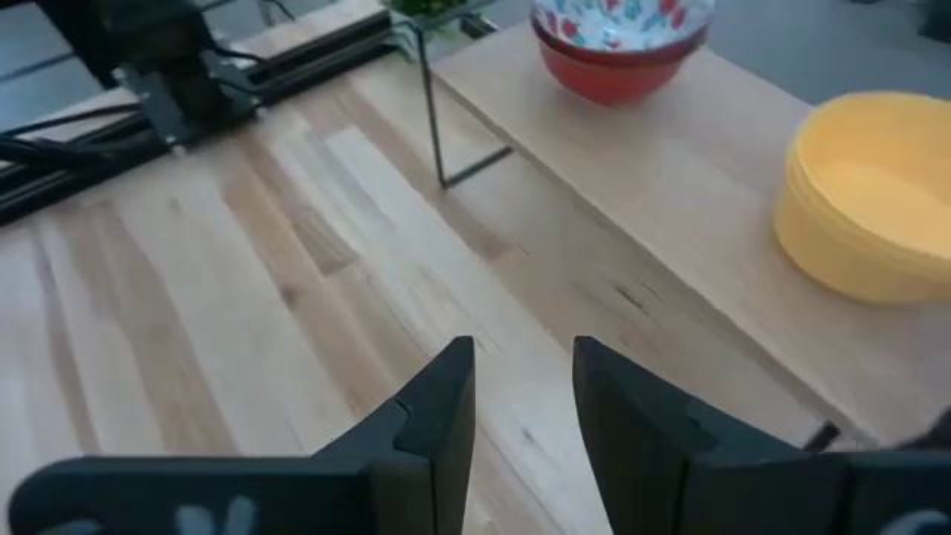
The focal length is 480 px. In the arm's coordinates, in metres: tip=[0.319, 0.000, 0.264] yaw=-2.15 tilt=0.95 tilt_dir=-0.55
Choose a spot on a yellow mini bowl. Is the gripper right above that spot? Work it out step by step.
Yellow mini bowl: pixel (877, 193)
Going straight down, the gripper lands at: (504, 515)
Error right in the image ≈ 0.220 m
Error up in the image ≈ 0.149 m
Image right, in the arm's axes = (cos(yaw), sin(yaw)) = (cos(-2.15), sin(-2.15)) = (-0.547, -0.837)
Image up, in the arm's axes = (-sin(yaw), cos(yaw)) = (0.837, -0.547)
Move = error right × image right + error up × image up = 0.220 × (-0.547, -0.837) + 0.149 × (0.837, -0.547) = (0.004, -0.266) m
Target = tip + move = (0.319, 0.000) + (0.004, -0.266) = (0.323, -0.266) m
Length of the move = √(0.004² + (-0.266)²) = 0.266 m
Lined up (within 0.02 m)? 0.266 ≥ 0.02, so no
